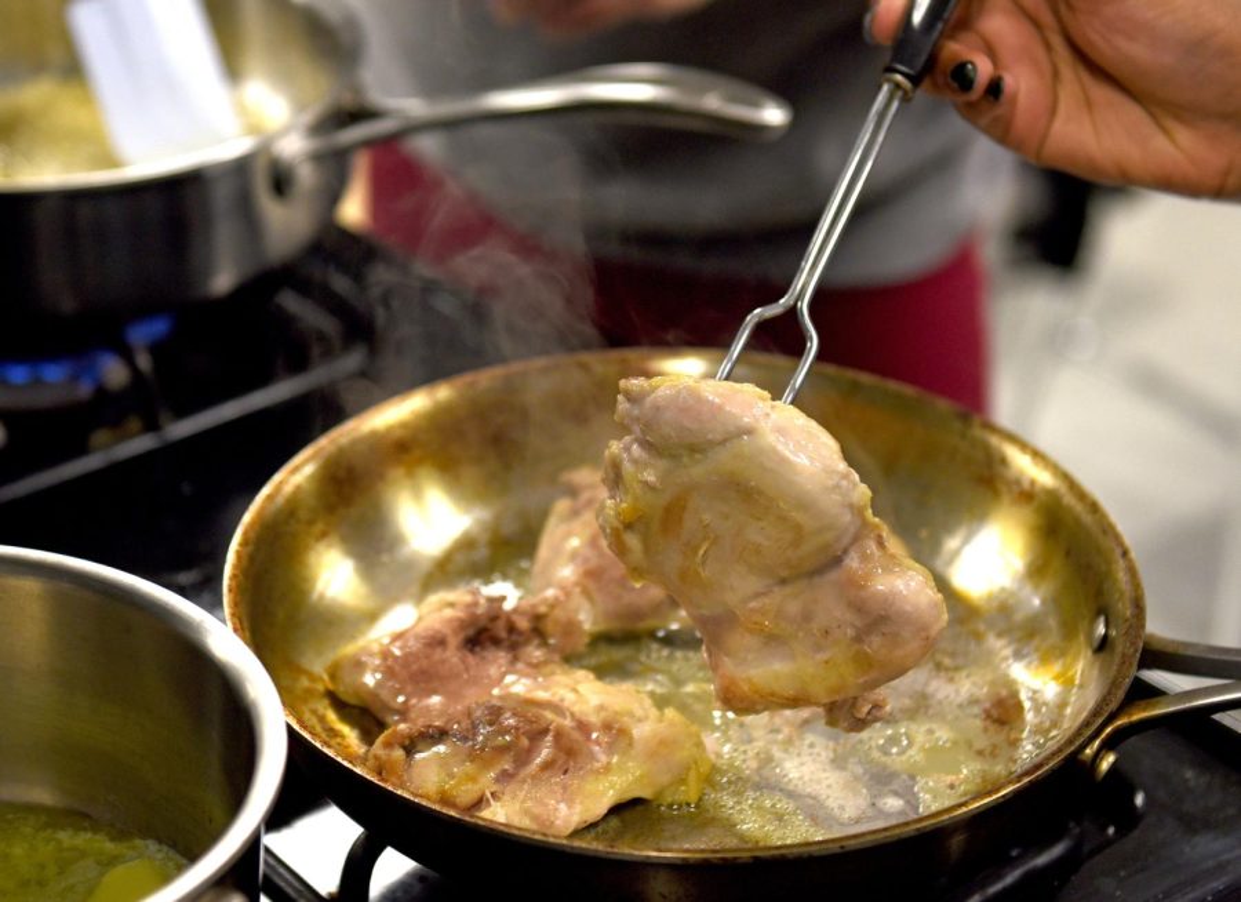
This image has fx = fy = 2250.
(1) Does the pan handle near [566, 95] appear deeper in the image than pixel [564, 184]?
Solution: No.
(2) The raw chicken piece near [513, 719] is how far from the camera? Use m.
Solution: About 0.678 m.
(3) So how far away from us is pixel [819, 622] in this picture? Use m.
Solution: About 0.656 m.
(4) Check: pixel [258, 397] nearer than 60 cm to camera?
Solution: No.
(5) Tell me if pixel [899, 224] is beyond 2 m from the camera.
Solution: No.
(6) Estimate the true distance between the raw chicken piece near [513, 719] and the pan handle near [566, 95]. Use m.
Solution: About 0.299 m.
